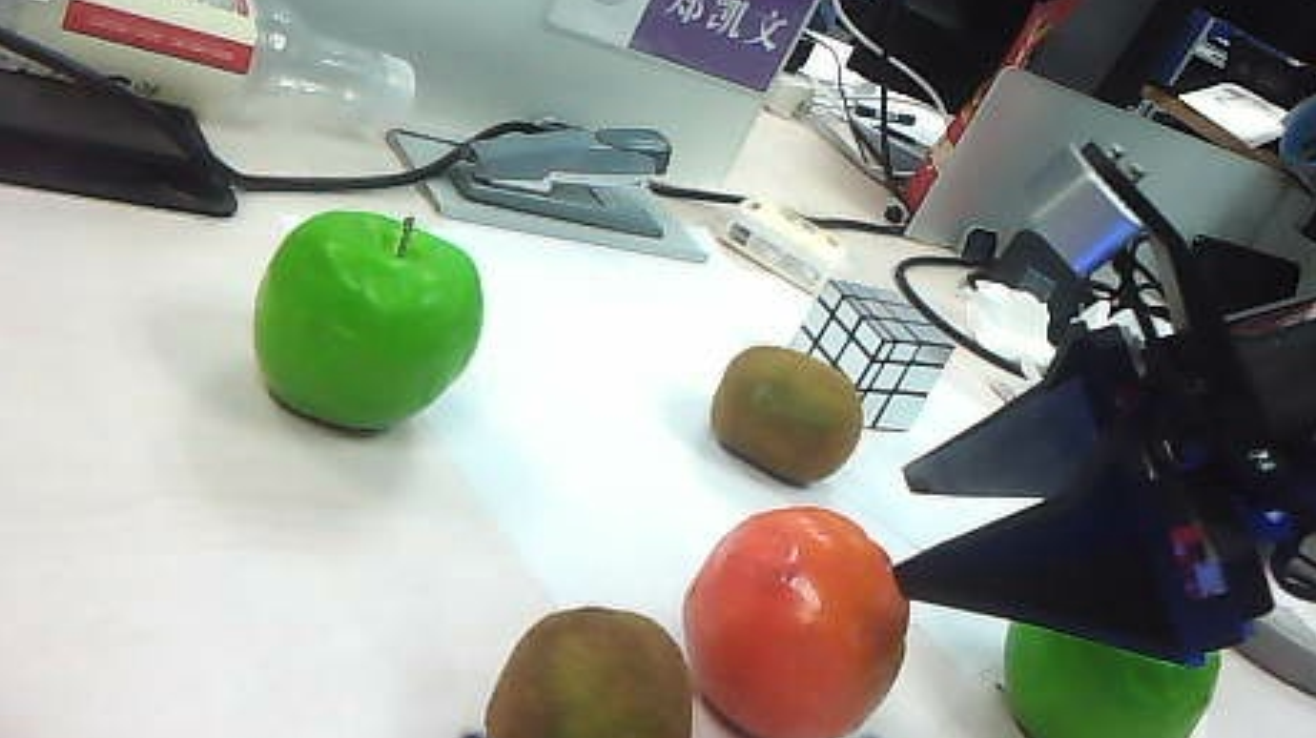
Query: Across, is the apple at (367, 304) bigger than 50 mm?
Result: Yes
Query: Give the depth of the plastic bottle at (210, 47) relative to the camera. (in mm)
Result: 615 mm
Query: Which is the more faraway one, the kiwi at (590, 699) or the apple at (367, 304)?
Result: The apple
